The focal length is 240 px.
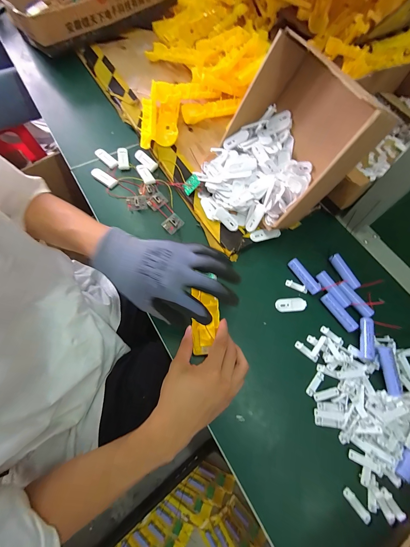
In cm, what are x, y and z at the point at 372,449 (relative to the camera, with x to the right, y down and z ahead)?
(21.4, 22.5, 30.5)

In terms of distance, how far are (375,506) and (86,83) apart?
98.2cm

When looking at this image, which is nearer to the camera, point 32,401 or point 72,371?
point 32,401

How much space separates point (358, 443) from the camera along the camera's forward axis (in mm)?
309

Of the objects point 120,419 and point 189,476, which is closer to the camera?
point 120,419

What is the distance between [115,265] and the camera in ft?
0.930

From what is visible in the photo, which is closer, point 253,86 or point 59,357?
point 59,357

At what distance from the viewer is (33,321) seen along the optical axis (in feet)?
1.184

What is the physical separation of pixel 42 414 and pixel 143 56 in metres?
0.822

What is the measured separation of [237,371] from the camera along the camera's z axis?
0.320 m

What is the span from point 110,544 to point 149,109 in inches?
49.14

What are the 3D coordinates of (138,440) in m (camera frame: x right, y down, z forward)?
(-0.078, 0.196, 0.279)

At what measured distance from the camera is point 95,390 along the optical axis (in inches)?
15.12

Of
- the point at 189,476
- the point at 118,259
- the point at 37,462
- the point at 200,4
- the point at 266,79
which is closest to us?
the point at 118,259

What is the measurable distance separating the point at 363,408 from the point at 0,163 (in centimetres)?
56.7

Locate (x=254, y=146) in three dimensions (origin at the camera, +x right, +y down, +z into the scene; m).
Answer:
(0.089, -0.227, 0.427)

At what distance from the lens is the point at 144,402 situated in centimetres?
37.9

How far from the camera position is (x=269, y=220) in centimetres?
40.1

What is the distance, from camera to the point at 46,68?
2.092 ft

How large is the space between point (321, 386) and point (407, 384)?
0.120 meters

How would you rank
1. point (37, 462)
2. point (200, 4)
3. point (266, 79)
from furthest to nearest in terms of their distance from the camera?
point (200, 4)
point (266, 79)
point (37, 462)

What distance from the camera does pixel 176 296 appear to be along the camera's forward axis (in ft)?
0.885

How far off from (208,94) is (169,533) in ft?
4.239
